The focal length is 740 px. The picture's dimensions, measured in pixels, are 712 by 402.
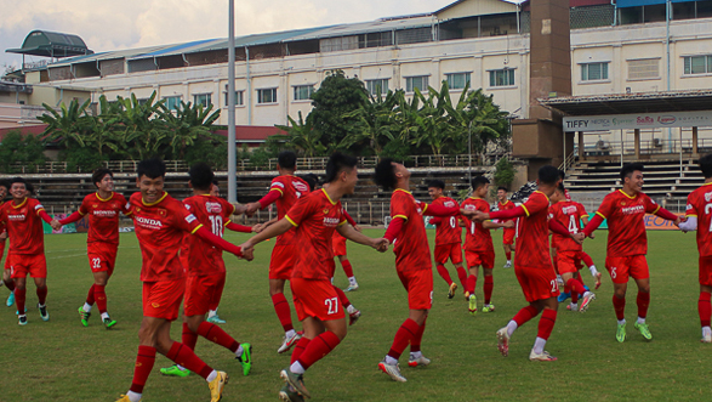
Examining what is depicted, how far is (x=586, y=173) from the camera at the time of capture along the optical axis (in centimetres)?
4485

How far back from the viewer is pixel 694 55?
49135 millimetres

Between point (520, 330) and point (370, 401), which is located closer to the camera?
point (370, 401)

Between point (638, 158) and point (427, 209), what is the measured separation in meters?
41.0

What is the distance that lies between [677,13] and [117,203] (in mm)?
50406

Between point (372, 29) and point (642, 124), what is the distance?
25.5 m

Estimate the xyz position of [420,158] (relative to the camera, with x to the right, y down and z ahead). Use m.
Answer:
(4.54, -2.99, 52.01)

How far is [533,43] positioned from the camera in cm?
4553

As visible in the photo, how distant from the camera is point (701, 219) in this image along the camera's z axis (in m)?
8.42

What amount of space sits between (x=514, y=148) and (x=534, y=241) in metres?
38.5

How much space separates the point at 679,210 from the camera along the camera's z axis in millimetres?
34774

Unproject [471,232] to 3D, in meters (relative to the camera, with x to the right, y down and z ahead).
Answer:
(1.87, 0.51, 11.91)

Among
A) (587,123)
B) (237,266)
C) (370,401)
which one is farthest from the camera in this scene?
(587,123)

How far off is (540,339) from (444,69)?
51.3 m

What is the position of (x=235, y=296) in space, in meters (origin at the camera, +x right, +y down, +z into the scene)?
(-2.23, 1.79, 13.89)

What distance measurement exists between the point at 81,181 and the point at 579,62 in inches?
1468

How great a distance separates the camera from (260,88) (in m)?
65.0

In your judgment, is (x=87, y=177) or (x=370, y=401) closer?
(x=370, y=401)

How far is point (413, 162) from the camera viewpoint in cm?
5197

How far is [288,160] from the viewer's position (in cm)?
955

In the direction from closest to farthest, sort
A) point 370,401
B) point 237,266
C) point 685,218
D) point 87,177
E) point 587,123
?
point 370,401
point 685,218
point 237,266
point 587,123
point 87,177

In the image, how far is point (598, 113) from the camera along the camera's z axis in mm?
44640
